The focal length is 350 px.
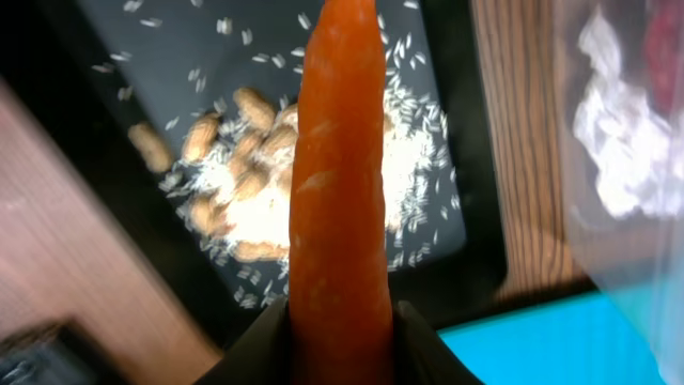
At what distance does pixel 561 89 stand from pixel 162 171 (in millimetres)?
226

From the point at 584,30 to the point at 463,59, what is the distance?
0.065 m

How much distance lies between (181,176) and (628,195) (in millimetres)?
261

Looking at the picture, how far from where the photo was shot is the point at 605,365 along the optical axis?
0.307 meters

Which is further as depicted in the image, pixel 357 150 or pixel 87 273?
pixel 87 273

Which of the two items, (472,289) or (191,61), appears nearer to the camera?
(191,61)

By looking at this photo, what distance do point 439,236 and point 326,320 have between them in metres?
0.170

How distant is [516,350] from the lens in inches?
11.47

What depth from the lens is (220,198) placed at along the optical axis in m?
0.200

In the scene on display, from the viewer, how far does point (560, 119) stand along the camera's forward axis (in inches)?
7.71

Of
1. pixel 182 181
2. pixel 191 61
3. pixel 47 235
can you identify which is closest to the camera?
pixel 191 61

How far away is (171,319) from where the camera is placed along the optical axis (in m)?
0.262

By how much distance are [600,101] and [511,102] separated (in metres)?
0.042

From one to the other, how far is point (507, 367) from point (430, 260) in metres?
0.150

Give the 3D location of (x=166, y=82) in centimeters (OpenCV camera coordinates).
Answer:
(-9.0, -5.6, 17.5)

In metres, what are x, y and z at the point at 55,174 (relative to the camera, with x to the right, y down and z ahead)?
(-0.168, -0.011, 0.200)

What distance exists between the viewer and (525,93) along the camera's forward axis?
0.619 feet

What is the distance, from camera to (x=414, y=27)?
0.168 meters

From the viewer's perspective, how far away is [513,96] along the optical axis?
0.189 metres

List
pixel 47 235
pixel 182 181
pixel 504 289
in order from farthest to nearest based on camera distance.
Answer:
pixel 504 289
pixel 47 235
pixel 182 181

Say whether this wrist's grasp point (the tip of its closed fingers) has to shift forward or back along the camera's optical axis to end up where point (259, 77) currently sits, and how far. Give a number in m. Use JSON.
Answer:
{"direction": "forward", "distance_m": 0.080}

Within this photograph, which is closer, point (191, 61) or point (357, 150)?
point (357, 150)

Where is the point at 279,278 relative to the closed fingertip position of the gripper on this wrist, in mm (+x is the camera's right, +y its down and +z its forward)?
(-43, 25, 146)

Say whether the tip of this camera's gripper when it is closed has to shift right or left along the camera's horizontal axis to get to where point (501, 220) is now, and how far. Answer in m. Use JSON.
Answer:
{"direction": "right", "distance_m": 0.082}

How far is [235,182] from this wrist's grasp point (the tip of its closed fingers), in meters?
0.122

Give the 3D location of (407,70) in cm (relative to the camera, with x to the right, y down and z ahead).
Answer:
(3.3, -6.3, 17.7)

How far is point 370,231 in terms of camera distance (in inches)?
3.13
